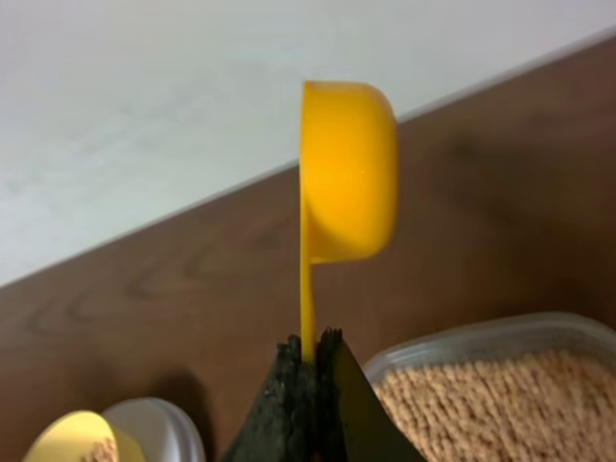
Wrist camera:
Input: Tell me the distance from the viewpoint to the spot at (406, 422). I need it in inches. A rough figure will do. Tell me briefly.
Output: Seen from the camera, the spot at (406, 422) lies at a depth of 10 inches.
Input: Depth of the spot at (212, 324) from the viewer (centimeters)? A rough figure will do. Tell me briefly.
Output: The distance between the lens and the spot at (212, 324) is 44 centimeters.
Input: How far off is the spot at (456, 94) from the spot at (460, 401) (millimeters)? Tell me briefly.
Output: The distance of the spot at (460, 401) from the spot at (456, 94) is about 335 millimeters.
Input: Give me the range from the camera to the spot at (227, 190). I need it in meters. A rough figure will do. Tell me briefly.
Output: Looking through the camera, the spot at (227, 190) is about 0.55 meters away.
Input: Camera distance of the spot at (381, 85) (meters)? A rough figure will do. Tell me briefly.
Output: The spot at (381, 85) lies at roughly 0.45 meters from the camera.
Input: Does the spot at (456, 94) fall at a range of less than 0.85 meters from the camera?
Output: Yes.
